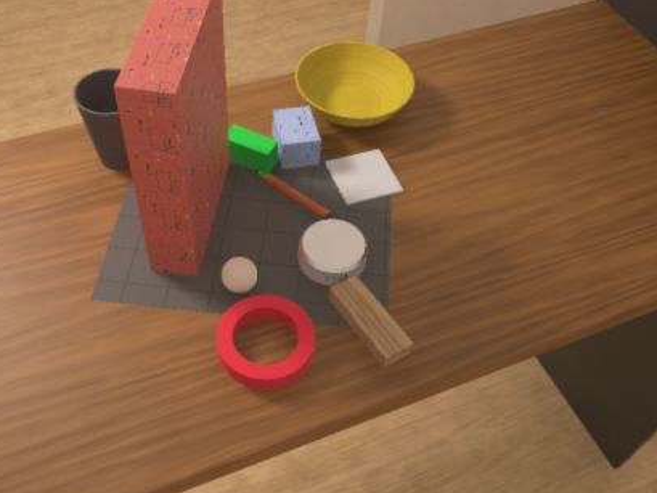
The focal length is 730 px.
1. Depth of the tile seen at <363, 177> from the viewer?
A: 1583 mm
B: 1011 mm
B
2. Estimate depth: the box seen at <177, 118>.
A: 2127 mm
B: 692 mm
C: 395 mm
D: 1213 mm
B
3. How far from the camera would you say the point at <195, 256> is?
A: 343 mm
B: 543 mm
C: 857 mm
C
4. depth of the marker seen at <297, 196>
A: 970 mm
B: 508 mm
A
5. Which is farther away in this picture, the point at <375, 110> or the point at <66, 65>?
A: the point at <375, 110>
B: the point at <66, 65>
B
